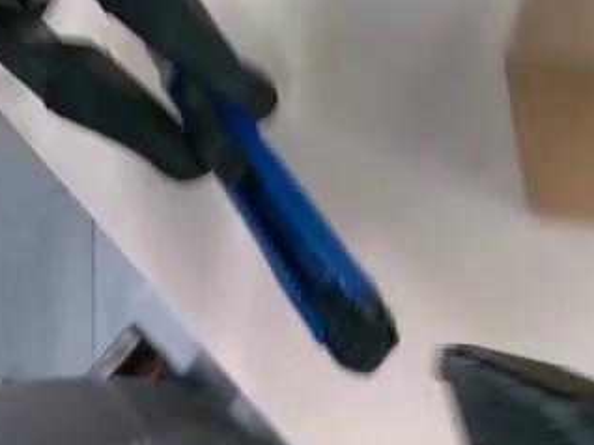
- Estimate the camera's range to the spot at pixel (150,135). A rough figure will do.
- The spot at pixel (150,135) sits 0.18 meters from the camera.
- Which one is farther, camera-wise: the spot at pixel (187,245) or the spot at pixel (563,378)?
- Between the spot at pixel (563,378) and the spot at pixel (187,245), the one that lies farther from the camera is the spot at pixel (187,245).
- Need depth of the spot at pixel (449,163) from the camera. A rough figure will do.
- The camera's distance to the spot at pixel (449,163) comes out to 0.20 meters.
